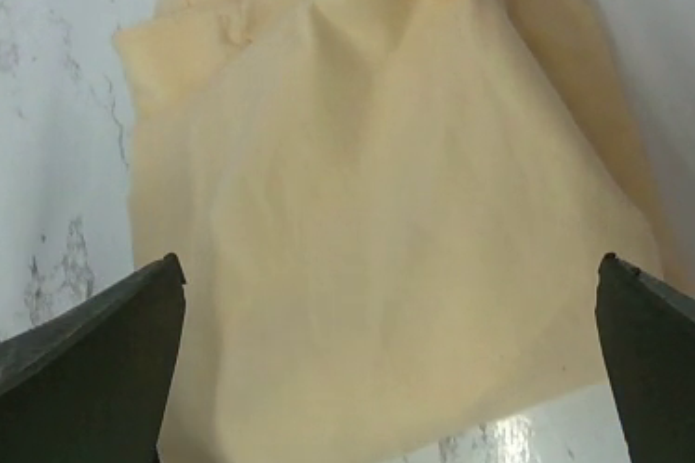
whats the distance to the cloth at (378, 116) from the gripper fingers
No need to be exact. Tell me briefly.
About 0.16 metres straight-line.
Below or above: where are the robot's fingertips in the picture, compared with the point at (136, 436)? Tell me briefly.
The robot's fingertips appear above the point at (136, 436) in the picture.
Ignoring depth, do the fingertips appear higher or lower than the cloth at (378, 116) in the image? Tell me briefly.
The fingertips are lower in the image.
